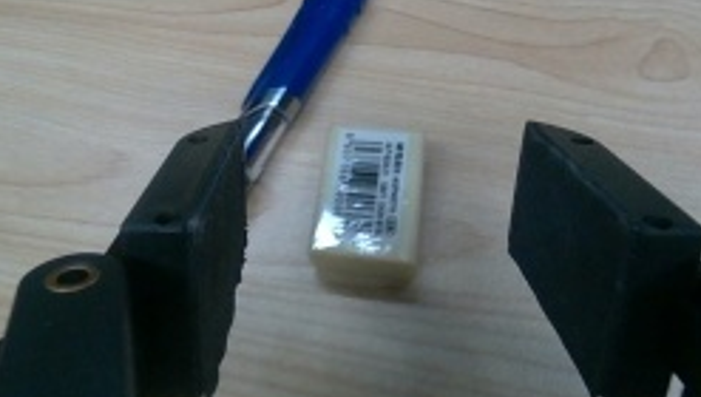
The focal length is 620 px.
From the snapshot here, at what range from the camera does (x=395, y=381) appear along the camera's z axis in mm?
130

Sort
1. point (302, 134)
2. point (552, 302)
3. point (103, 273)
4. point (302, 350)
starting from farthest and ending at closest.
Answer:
point (302, 134), point (302, 350), point (552, 302), point (103, 273)

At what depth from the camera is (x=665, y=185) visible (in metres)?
0.144

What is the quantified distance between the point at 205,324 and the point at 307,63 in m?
0.093

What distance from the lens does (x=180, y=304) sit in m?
0.075

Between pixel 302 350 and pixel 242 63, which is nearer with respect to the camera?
pixel 302 350

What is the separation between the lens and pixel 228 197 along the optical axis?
0.090 meters

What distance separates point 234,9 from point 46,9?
61 mm

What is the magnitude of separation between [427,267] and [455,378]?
2.4cm

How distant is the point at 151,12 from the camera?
7.10 inches

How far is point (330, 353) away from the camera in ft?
0.436

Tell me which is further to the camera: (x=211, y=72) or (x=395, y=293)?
(x=211, y=72)

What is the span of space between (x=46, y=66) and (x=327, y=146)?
0.310 ft

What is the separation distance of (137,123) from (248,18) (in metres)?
0.045

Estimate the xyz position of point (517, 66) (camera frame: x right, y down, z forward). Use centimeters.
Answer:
(4.4, -3.5, 16.2)

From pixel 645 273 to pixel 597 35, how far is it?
0.356ft

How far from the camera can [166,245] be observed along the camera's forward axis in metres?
0.072

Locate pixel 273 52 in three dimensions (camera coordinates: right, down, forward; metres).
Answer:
(-0.022, -0.041, 0.170)

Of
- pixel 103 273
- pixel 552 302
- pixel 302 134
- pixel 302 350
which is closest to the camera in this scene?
pixel 103 273

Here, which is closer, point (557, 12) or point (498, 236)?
point (498, 236)

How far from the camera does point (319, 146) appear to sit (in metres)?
0.155

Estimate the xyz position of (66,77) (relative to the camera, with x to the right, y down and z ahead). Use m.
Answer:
(-0.082, -0.035, 0.172)

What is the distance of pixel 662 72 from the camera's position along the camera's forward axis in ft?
0.518
